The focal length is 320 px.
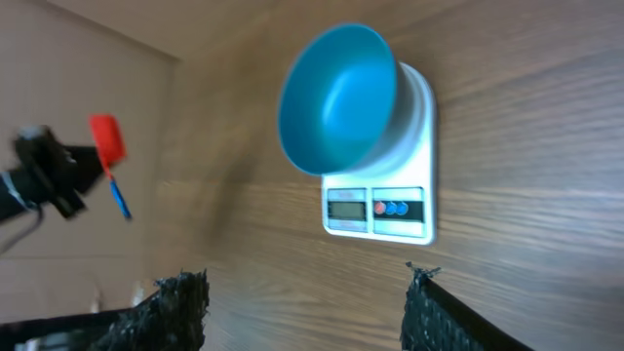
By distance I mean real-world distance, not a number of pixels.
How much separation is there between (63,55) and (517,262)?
39.88 inches

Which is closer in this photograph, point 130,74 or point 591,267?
point 591,267

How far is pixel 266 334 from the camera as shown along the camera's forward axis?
51.2cm

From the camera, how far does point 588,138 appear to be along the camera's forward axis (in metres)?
0.265

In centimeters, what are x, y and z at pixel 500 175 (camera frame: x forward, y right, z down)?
(30.7, 18.7, 0.2)

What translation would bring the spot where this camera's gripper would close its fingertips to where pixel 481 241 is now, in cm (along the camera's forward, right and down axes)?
(21.7, 17.0, 3.2)

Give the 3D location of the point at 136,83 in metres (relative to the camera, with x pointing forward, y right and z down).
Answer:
(0.903, -0.498, -0.261)

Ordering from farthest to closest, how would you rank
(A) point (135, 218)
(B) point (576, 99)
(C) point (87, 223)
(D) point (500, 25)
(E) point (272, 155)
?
(A) point (135, 218) → (C) point (87, 223) → (E) point (272, 155) → (D) point (500, 25) → (B) point (576, 99)

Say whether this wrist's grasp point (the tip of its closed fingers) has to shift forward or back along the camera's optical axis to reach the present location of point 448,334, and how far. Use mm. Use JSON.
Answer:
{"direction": "back", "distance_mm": 26}

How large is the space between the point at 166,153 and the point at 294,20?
57.4 centimetres

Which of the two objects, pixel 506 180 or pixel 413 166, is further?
pixel 413 166

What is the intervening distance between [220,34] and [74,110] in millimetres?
427

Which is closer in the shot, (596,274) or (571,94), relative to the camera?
(596,274)

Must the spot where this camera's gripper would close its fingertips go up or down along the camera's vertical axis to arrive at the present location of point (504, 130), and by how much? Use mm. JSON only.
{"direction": "up", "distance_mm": 78}

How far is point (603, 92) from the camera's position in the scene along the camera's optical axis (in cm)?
26.3

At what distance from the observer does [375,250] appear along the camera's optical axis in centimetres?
39.4

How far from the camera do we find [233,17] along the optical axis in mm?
707

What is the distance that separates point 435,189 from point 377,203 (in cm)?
6.8

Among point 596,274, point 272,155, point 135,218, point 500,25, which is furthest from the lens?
point 135,218

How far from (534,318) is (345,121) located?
278 millimetres

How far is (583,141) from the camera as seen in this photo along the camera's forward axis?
26.7 centimetres

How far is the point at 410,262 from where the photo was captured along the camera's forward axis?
359 millimetres

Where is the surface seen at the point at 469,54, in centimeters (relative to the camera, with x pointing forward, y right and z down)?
(34.5, 17.6, -13.2)

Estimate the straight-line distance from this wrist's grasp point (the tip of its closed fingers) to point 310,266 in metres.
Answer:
0.384

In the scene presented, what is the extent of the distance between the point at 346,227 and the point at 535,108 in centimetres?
24.0

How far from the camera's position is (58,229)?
2.660 feet

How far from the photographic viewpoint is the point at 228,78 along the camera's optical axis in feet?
2.382
